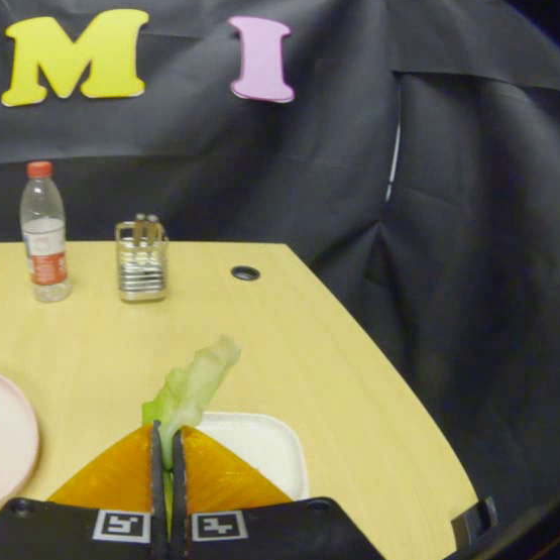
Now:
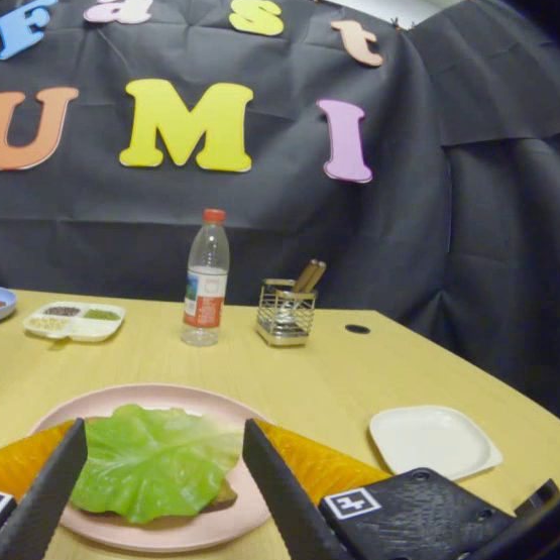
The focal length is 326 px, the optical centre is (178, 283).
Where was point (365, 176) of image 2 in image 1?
[285, 95]
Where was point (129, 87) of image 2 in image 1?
[10, 29]
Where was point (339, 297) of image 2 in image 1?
[256, 223]
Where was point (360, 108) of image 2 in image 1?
[286, 25]
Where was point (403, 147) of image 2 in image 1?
[341, 68]
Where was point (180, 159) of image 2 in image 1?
[64, 92]
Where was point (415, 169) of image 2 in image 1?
[354, 90]
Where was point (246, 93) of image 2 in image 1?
[141, 16]
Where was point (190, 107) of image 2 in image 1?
[74, 38]
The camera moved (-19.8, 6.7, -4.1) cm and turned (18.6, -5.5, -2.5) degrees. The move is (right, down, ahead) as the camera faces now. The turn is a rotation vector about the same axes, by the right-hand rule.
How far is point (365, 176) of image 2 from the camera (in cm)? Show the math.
Match in image 1: (285, 95)
Lens distortion: too large to triangulate
Depth by eye: about 80.9 cm
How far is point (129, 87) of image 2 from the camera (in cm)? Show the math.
Match in image 1: (10, 29)
Lens distortion: too large to triangulate
Depth by eye: about 75.6 cm
